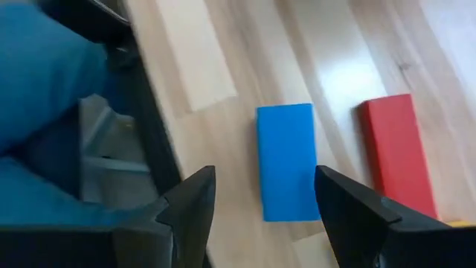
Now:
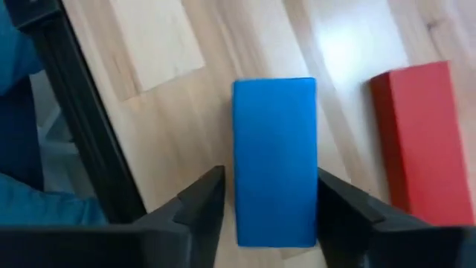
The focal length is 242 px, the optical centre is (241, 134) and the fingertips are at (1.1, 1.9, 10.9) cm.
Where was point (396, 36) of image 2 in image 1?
[377, 76]
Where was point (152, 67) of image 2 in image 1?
[199, 95]
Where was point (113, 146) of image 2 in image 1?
[168, 152]
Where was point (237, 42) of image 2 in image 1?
[261, 80]
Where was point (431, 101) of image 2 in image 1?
[398, 121]
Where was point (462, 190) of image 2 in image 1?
[425, 184]
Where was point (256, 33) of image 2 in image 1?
[274, 74]
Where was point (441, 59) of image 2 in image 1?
[406, 92]
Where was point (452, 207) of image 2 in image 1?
[418, 196]
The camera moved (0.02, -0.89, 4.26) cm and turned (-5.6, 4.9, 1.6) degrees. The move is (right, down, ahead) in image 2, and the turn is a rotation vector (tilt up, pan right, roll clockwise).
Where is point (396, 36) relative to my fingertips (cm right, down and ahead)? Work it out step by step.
In image 1: (377, 76)
Lens distortion: small
Without the rotation = (377, 76) rotated by (5.6, -4.9, -1.6) degrees = (352, 50)
Shift in x = 352 − 396 = -44 px
Pixels from centre = 352 − 241 = 111 px
Depth = (focal length × move right − pixels from centre × move ahead) / shift = (242 × 0.02 − 111 × 4.26) / (-44) = (4.84 − 472.86) / (-44) = -468.02 / (-44) = 10.6 cm
Right of the camera ≈ 6.9 cm
Down from the camera ≈ -4.4 cm
From the fingertips = (right, down, depth) − fingertips = (6.9, -4.4, 10.6) − (1.1, 1.9, 10.9) = (5.8, -6.3, -0.3) cm
Would the fingertips close on that exact spot? no
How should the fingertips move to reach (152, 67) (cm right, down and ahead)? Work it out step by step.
In image 1: (199, 95)
Lens distortion: small
Without the rotation = (199, 95) rotated by (5.6, -4.9, -1.6) degrees = (175, 71)
Shift in x = 175 − 152 = 23 px
Pixels from centre = 175 − 241 = -66 px
Depth = (focal length × move right − pixels from centre × move ahead) / shift = (242 × 0.02 − (-66) × 4.26) / 23 = (4.84 − (-281.16)) / 23 = 286 / 23 = 12.4 cm
Right of the camera = (x − centre x) × depth / focal length = (152 − 241) × 12.4 / 242 = -4.6 cm
Down from the camera = (y − centre y) × depth / focal length = (67 − 134) × 12.4 / 242 = -3.4 cm
From the fingertips = (right, down, depth) − fingertips = (-4.6, -3.4, 12.4) − (1.1, 1.9, 10.9) = (-5.7, -5.3, 1.5) cm
Would the fingertips close on that exact spot? no
